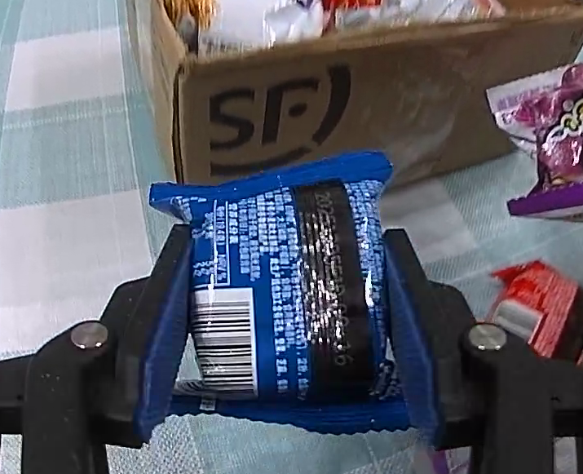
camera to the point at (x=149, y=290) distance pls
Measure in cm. ~9.9 cm
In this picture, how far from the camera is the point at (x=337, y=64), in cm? ~16.3 cm
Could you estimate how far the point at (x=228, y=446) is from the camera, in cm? ~18.1 cm
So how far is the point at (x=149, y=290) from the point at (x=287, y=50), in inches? ~3.6 in
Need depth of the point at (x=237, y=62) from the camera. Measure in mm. ~148 mm
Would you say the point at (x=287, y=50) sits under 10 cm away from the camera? no
